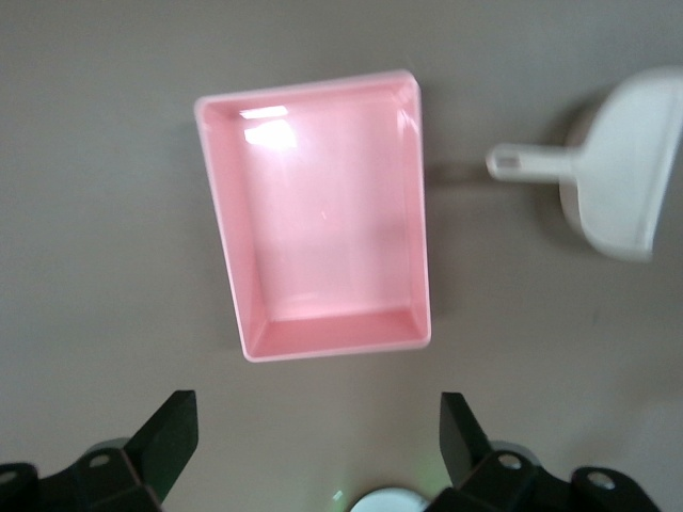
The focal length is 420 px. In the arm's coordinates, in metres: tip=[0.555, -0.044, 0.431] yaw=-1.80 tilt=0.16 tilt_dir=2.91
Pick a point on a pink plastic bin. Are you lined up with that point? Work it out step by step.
Pink plastic bin: at (321, 213)
Going straight down, the gripper lands at: (337, 228)
Offset right in the picture ~ -0.021 m
Offset up in the picture ~ 0.022 m
Picture right, in the arm's axes = (cos(yaw), sin(yaw)) = (cos(-1.80), sin(-1.80)) = (-0.227, -0.974)
Picture up, in the arm's axes = (-sin(yaw), cos(yaw)) = (0.974, -0.227)
Move = offset right * picture right + offset up * picture up = -0.021 * (-0.227, -0.974) + 0.022 * (0.974, -0.227) = (0.026, 0.015) m
Target = tip + move = (0.555, -0.044) + (0.026, 0.015) = (0.581, -0.029) m
Distance to move = sqrt(0.026**2 + 0.015**2) = 0.030 m
Lined up (within 0.02 m)? 0.030 >= 0.02, so no
